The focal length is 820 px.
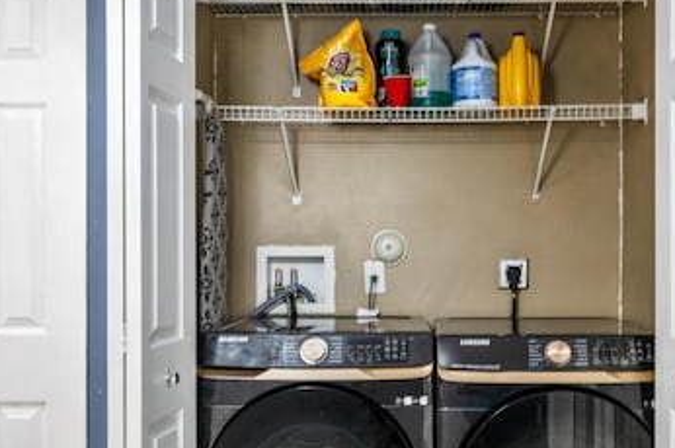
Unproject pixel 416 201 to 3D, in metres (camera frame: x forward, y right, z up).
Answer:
(2.86, 0.28, 0.08)

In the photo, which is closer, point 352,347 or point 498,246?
point 352,347

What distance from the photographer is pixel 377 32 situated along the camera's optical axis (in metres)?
2.88

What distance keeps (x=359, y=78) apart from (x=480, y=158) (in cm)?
53

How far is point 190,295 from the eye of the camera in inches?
85.3

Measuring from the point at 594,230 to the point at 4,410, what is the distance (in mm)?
1927

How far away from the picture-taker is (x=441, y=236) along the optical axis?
2847mm

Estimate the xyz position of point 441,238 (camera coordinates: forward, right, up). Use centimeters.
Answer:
(285, 37, -5)

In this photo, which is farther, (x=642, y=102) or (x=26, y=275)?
(x=642, y=102)

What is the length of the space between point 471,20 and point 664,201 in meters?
1.13

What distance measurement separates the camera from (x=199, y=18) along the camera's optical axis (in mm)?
2774

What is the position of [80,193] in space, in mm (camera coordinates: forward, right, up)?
(2057, -622, 71)

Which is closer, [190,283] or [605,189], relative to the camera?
[190,283]

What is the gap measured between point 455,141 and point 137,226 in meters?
1.38

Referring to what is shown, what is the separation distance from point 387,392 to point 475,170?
0.98 meters

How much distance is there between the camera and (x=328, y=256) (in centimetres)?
286

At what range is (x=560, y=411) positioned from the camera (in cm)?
214

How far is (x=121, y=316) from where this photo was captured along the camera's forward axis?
5.91 ft

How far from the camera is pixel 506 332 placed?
7.51ft

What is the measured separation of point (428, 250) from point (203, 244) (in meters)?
0.82

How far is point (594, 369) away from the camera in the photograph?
7.02 feet
